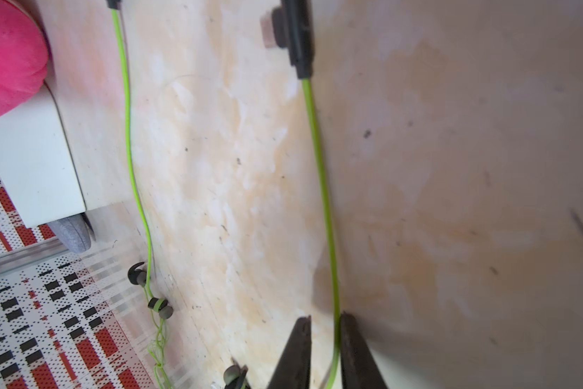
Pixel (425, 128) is 0.0 cm above the table.
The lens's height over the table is 6.4 cm.
